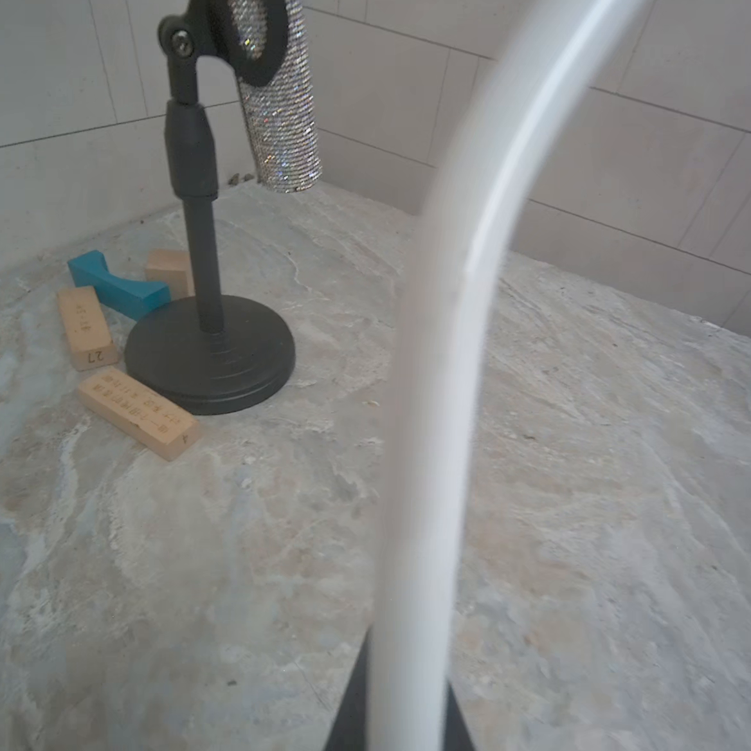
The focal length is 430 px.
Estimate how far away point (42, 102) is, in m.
0.349
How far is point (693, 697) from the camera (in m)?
0.215
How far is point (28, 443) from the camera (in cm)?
23.9
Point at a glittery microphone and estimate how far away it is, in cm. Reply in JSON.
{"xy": [276, 105], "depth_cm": 21.8}
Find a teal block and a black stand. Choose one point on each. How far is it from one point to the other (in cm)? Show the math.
Teal block: pixel (130, 298), depth ≈ 31.4 cm
Black stand: pixel (212, 348), depth ≈ 29.6 cm
Difference in the image plane ≈ 7.6 cm
Depth difference = 31.4 - 29.6 = 1.8 cm
Distance = sqrt(difference in the image plane^2 + depth difference^2) = sqrt(7.6^2 + 1.8^2) = 7.8 cm
